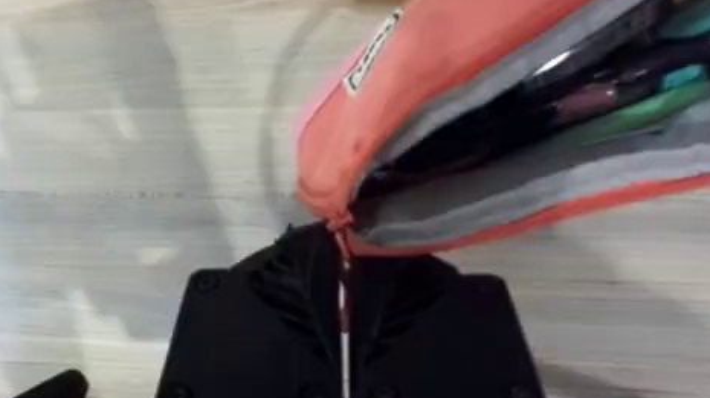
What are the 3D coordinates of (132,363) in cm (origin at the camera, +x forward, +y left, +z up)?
(33.7, 13.6, -10.0)

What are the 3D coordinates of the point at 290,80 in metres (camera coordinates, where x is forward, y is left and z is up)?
(0.274, 0.032, 0.059)

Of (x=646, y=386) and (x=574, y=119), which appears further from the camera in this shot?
(x=646, y=386)

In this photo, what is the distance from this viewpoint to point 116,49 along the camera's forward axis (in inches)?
11.09

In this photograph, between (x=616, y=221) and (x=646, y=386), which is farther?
(x=646, y=386)

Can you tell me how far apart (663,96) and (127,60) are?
247 mm

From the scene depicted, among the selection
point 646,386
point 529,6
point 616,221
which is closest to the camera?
point 529,6

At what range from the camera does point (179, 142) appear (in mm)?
291

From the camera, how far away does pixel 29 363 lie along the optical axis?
34.8 cm

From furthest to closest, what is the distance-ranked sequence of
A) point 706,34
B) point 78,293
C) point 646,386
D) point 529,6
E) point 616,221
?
point 78,293
point 646,386
point 616,221
point 706,34
point 529,6

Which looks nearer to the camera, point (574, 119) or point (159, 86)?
point (574, 119)

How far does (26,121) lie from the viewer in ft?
0.98

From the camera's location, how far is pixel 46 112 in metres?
0.30

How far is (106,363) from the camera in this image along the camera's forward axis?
34.0cm

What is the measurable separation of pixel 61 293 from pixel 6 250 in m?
0.04

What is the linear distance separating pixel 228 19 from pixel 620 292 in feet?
0.78

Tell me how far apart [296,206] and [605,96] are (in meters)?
0.15

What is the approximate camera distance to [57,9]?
0.918 ft

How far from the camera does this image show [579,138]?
22.4cm

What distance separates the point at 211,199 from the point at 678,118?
220mm

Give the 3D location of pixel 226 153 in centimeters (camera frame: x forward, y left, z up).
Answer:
(29.0, 6.7, 2.4)

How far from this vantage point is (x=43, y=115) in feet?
0.98

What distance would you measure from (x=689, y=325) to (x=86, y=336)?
0.34 m
